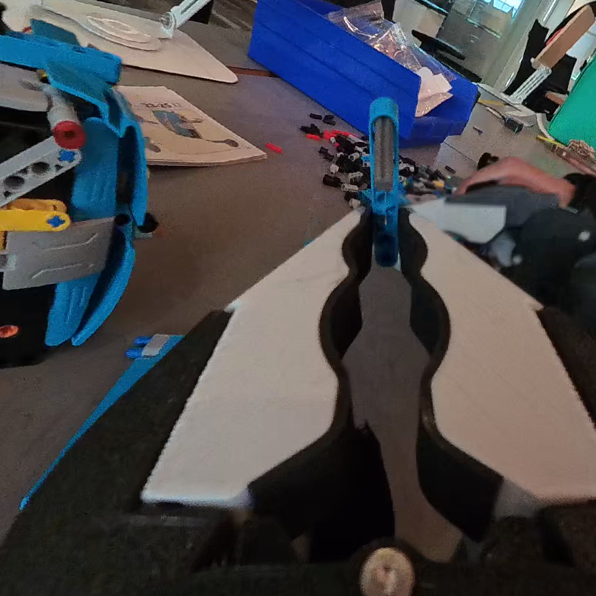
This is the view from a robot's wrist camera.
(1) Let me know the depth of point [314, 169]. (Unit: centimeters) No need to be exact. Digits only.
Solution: 48
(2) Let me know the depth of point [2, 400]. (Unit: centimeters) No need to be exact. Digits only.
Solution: 21
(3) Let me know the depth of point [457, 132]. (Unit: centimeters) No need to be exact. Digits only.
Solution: 72
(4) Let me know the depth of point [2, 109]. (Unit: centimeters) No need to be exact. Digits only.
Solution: 16
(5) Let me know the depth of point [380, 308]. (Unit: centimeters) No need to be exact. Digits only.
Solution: 34
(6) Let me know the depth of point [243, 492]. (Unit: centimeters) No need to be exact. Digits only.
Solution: 7
